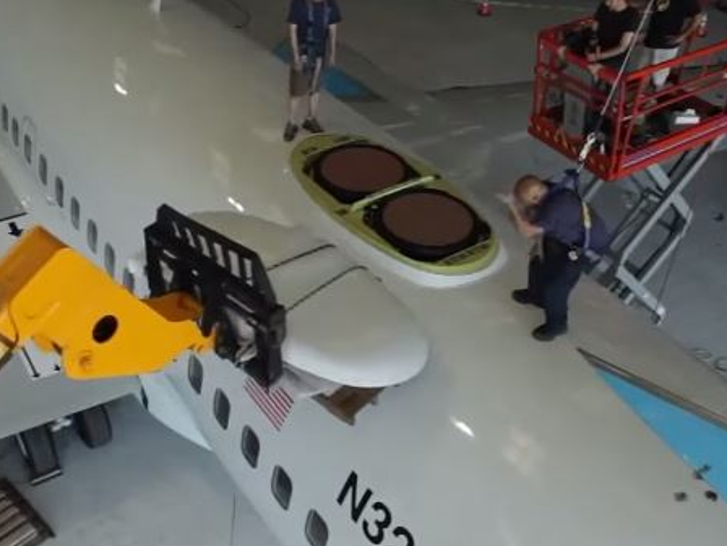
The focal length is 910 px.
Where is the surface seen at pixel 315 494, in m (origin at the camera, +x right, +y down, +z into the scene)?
(-0.32, 1.46, 6.16)

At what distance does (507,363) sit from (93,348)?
2.73 m

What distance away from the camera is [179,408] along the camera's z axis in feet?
28.4

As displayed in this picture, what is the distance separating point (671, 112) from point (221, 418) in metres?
5.39

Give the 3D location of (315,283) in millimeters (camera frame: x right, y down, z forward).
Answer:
(-280, 57, 5333)

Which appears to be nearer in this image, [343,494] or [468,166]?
[343,494]

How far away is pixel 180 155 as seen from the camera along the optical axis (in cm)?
793

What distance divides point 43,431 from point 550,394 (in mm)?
5860

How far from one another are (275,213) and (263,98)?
1937 millimetres

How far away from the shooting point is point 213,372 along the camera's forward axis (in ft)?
23.7

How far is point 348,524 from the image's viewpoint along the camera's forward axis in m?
5.90

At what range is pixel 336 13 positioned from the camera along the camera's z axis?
8.73 m

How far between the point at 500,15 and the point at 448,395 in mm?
16832

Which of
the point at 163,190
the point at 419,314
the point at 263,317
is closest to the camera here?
the point at 263,317

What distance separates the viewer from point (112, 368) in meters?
4.34

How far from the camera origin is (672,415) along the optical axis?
5.56 m

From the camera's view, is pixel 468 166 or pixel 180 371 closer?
pixel 180 371

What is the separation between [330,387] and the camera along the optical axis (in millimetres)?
5285

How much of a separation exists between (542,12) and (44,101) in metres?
14.5

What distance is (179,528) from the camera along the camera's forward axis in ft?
30.2

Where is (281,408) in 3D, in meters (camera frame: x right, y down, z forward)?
(-0.58, 0.94, 6.47)

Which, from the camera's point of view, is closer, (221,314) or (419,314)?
(221,314)

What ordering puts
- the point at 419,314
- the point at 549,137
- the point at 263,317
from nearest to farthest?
the point at 263,317, the point at 419,314, the point at 549,137
